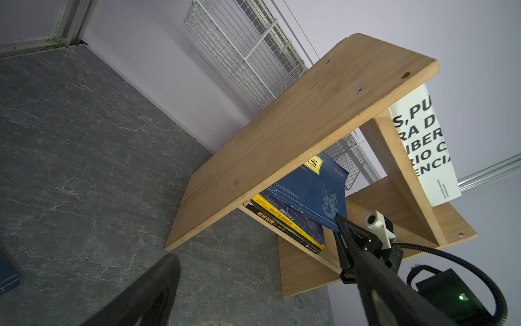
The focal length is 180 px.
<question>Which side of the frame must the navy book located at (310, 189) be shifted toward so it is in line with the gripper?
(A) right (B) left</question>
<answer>(B)</answer>
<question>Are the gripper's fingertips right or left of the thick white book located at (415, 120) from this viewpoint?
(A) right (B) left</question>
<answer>(B)</answer>
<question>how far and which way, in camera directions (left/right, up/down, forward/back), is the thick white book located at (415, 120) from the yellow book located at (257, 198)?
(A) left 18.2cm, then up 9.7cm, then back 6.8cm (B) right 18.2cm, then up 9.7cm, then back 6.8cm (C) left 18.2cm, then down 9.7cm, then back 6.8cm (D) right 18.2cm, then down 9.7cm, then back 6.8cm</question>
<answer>(B)</answer>
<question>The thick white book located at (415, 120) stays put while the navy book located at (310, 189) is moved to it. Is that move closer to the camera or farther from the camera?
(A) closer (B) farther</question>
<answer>(A)</answer>
